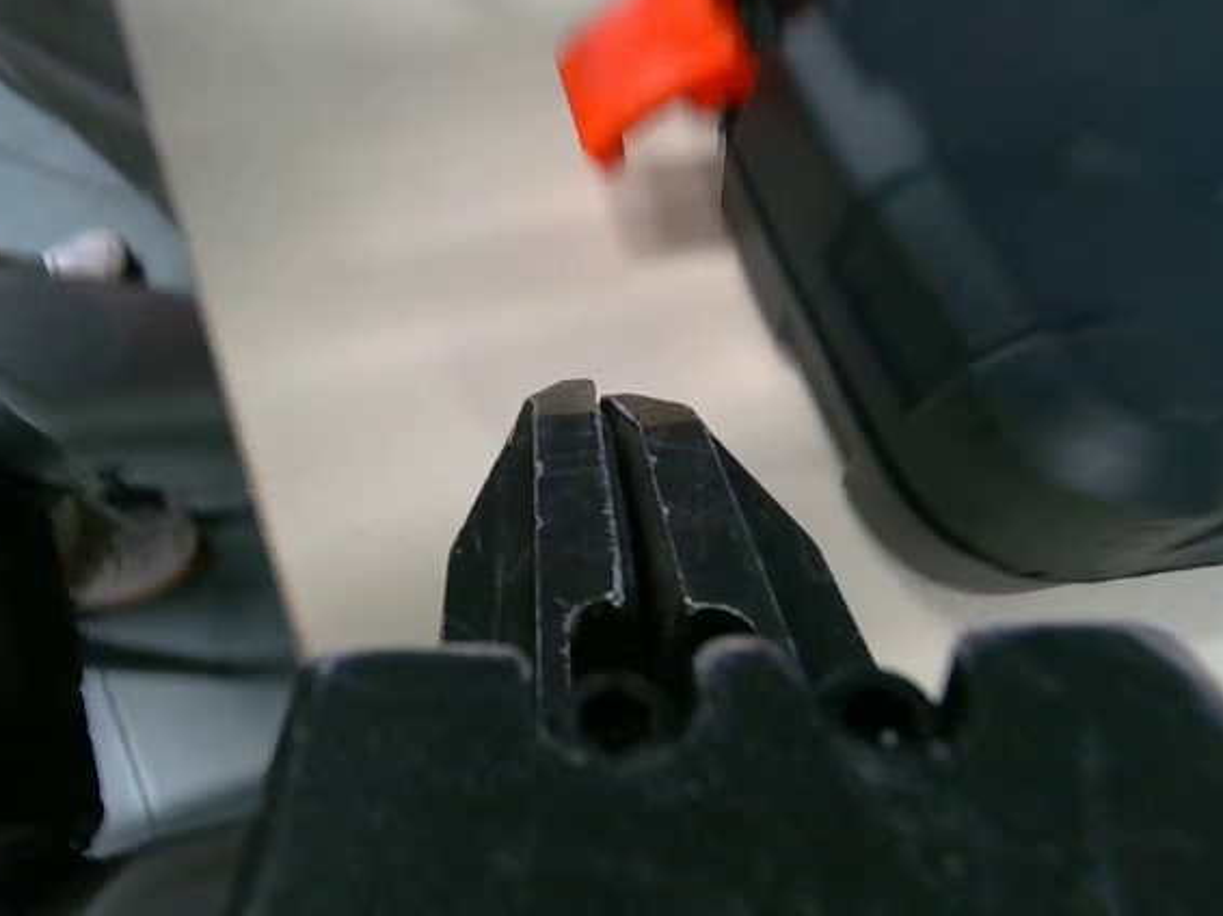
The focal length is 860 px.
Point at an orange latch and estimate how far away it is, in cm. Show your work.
Pixel: (670, 42)
Edge pixels: (569, 96), (737, 16)
Span in the image = √((737 - 569)² + (96 - 16)²) = 186 px
True span ≈ 3.6 cm
Distance from the camera = focal length · true span / span in the image = 860 · 3.6 / 186 = 16.6 cm
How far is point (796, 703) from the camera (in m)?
0.059
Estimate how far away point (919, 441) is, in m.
0.147
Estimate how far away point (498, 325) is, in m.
0.187
